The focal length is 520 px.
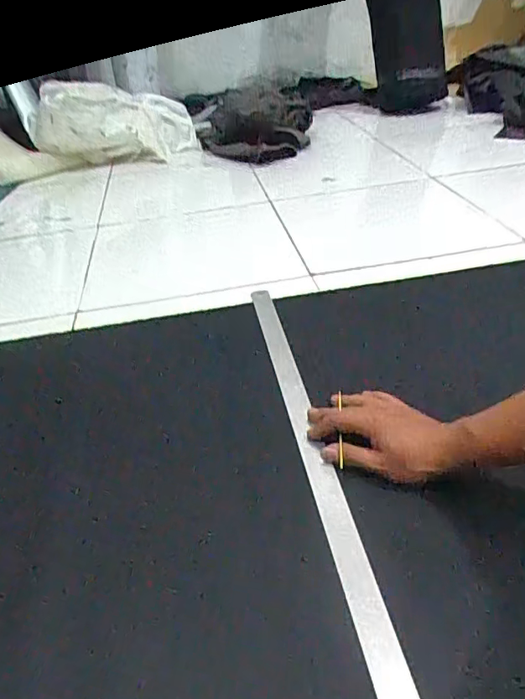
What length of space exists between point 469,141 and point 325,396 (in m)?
1.177

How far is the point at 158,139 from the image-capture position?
146.5cm

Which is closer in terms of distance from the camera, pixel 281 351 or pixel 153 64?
pixel 281 351

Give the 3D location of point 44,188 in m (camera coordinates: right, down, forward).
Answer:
(-0.581, -0.429, 1.392)

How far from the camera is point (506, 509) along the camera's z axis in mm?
454

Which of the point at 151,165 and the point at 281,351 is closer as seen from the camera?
the point at 281,351

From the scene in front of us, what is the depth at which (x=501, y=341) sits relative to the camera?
3.108 ft

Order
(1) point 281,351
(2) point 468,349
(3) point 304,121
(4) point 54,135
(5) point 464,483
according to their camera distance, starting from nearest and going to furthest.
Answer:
(5) point 464,483, (1) point 281,351, (2) point 468,349, (4) point 54,135, (3) point 304,121

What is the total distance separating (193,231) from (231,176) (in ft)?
0.597

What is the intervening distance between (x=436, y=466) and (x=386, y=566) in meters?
0.104

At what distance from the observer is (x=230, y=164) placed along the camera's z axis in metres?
1.454

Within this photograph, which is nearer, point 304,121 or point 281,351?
point 281,351

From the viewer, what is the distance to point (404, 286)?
87.1 cm

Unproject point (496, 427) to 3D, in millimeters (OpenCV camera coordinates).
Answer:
(211, 70, 472)

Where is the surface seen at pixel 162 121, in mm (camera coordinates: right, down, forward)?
(-281, -638, 1468)

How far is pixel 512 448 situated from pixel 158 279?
48.40 inches

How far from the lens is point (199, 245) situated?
1.401 m

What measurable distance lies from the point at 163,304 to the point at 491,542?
62.6 cm

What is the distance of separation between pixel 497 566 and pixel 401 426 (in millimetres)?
149

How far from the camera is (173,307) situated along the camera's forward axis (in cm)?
89.9

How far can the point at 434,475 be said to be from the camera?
0.500m

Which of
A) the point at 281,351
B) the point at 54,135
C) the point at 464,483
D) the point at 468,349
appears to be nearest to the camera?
the point at 464,483

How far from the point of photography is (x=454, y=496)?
0.483m
